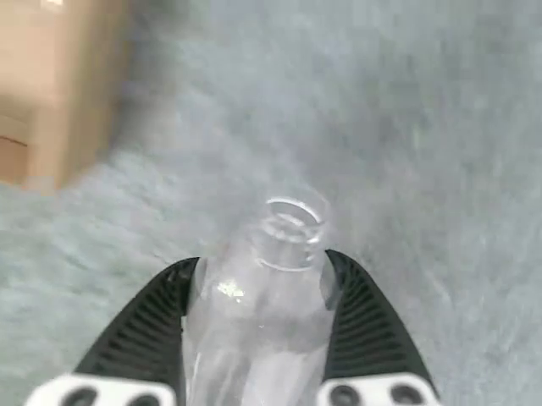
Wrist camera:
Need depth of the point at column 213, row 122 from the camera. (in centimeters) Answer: Close to 19.7 centimeters.
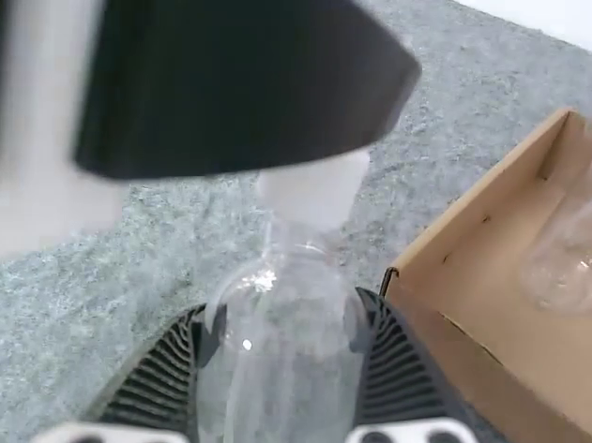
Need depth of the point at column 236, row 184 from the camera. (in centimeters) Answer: Close to 27.4 centimeters.
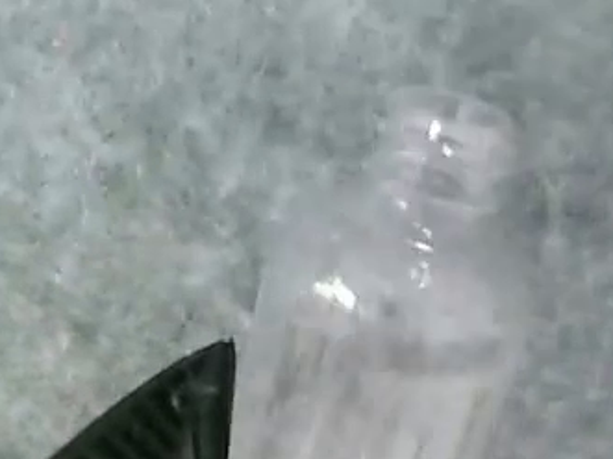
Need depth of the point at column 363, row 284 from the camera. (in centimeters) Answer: Close to 15.7 centimeters.
